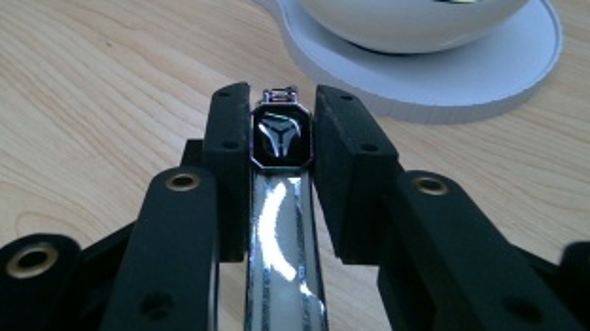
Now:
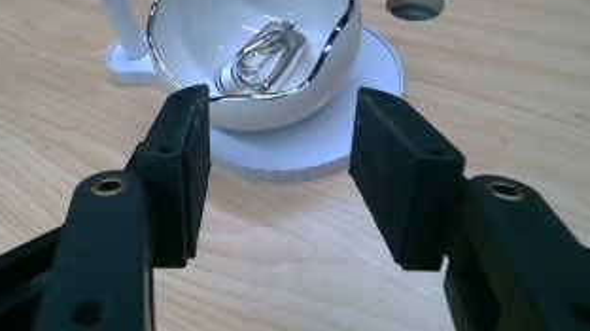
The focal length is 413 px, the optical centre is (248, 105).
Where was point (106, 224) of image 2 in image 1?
on the gripper
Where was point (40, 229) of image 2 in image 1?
[102, 137]
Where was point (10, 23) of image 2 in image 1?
out of view
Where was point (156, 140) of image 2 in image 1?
on the gripper
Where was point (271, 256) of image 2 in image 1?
hidden
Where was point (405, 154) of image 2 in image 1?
on the gripper
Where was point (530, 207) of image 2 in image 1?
on the gripper
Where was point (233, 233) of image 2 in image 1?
hidden
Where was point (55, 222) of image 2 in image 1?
[122, 128]
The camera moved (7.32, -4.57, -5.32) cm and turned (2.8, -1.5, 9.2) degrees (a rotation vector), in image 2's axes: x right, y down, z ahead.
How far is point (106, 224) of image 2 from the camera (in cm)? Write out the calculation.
Match in image 1: it moves with the camera, so can't triangulate
Estimated depth ~ 6.1 cm
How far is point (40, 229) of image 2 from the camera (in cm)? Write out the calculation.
Match in image 1: (102, 137)
Lens distortion: small
Corrected for the turn = (102, 137) rotated by (-2.8, 1.5, -9.2) degrees = (122, 179)
Shift in x = 122 - 40 = 82 px
Pixels from centre = 122 - 248 = -126 px
Depth = (focal length * move right - pixels from centre * move ahead) / shift = (413 * 7.32 - (-126) * (-5.32)) / 82 = (3023.16 - 670.32) / 82 = 2352.84 / 82 = 28.7 cm
